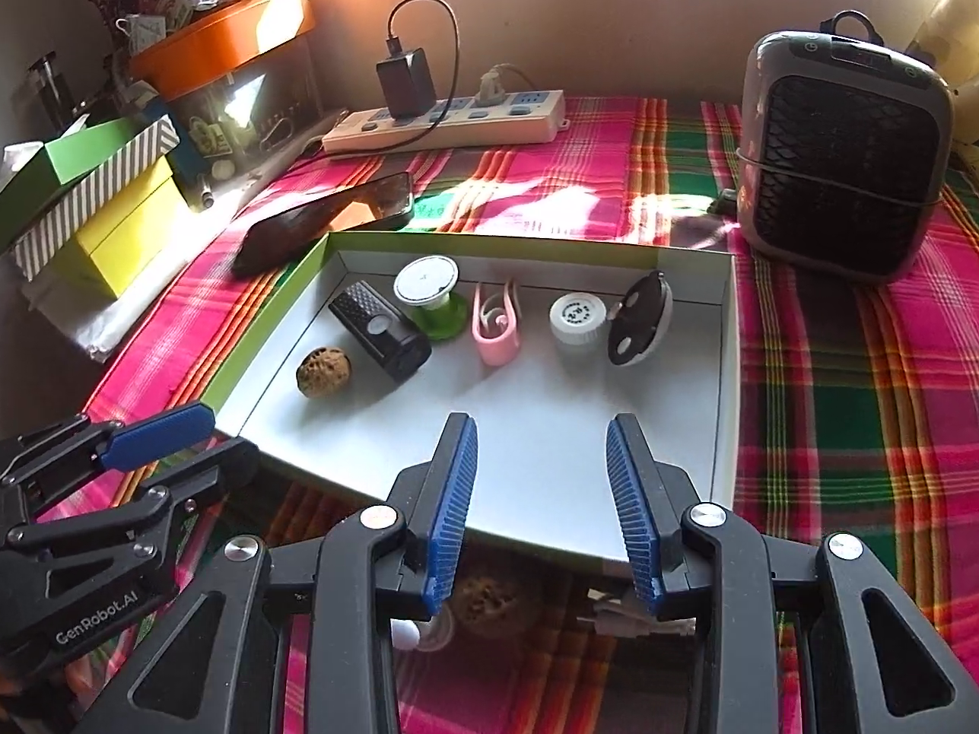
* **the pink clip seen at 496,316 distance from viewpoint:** 23 cm
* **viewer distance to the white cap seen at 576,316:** 22 cm
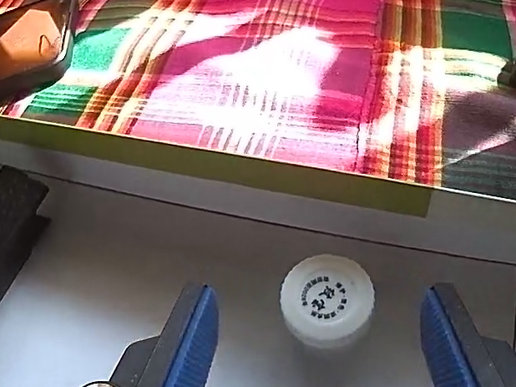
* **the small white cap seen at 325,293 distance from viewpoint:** 14 cm
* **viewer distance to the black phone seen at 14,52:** 24 cm
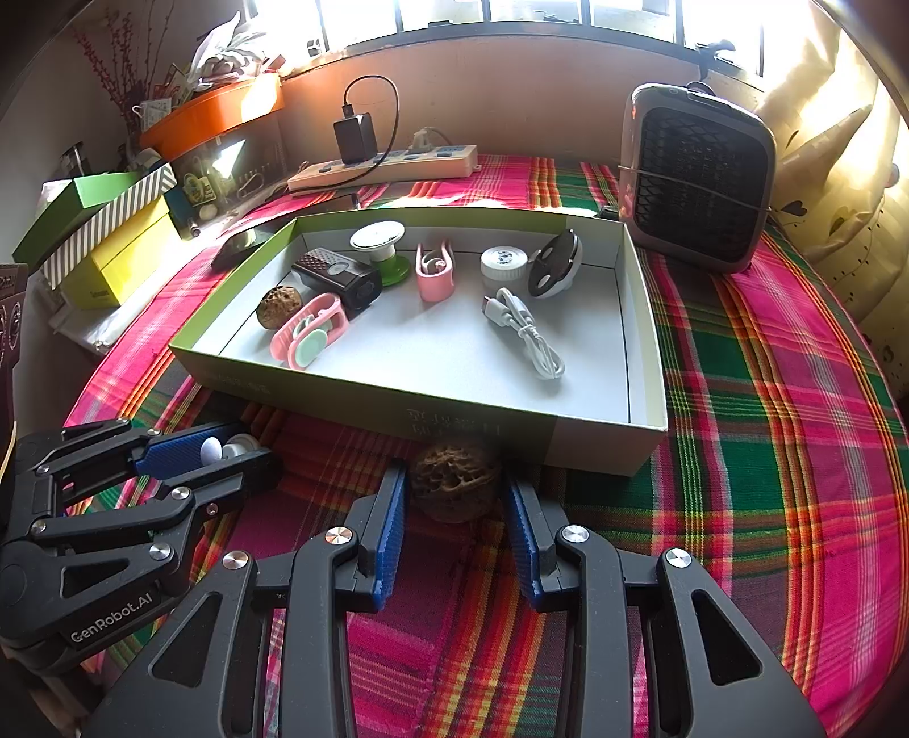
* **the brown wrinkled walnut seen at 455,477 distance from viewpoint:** 10 cm
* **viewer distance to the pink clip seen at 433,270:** 20 cm
